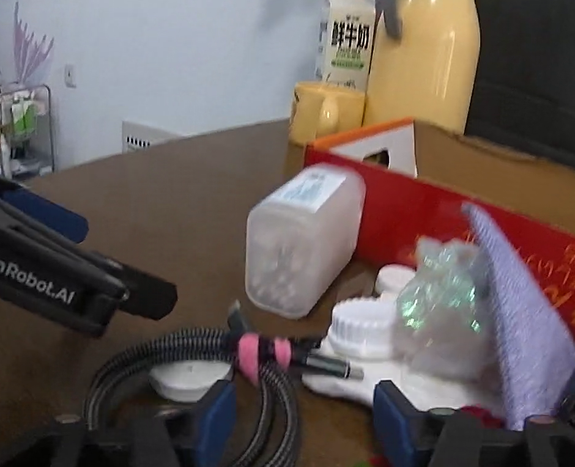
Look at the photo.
> So which is further, the spot at column 192, row 42 or the spot at column 525, row 156?
The spot at column 192, row 42
> How far away from the viewer does the spot at column 226, row 97 sit?
42.5 inches
> depth from camera for the spot at column 166, row 437
3.1 inches
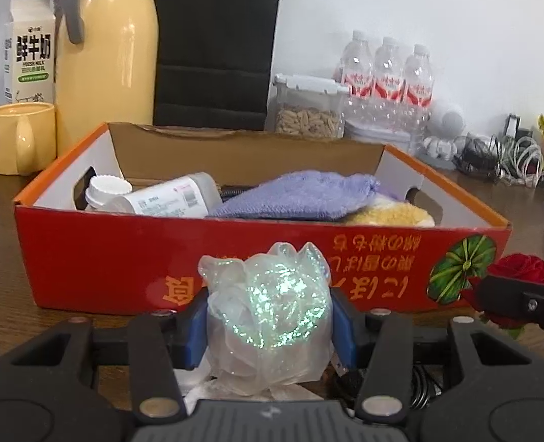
> So which is further, the iridescent crumpled plastic flower seen at column 270, row 311 or the yellow thermos jug seen at column 107, row 51?
The yellow thermos jug
> How far away from the viewer does the white bottle seen at column 168, row 196 sit?
9.8 inches
> depth from camera for the jar seen at column 308, row 112
22.5 inches
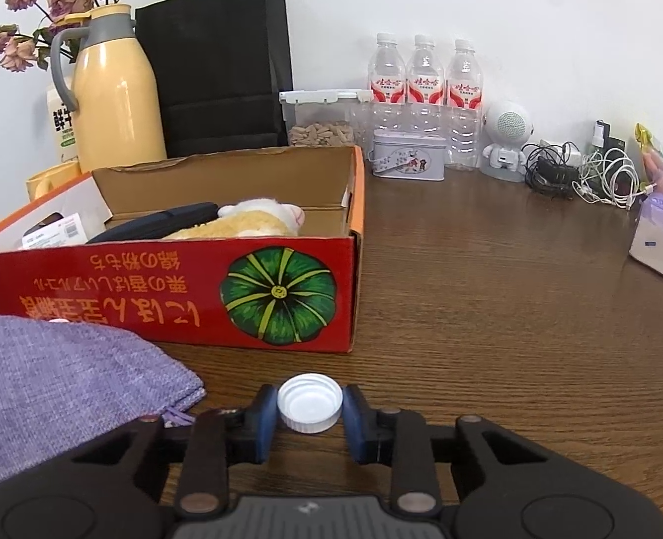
> So which is further, the yellow plush toy seen at column 255, row 219 or the tin seen at column 409, row 159?
The tin
> How far away from the viewer does the white bottle cap seen at column 309, row 403 sit?
5.0 inches
> depth from camera for the black paper bag seen at column 215, row 62
19.5 inches
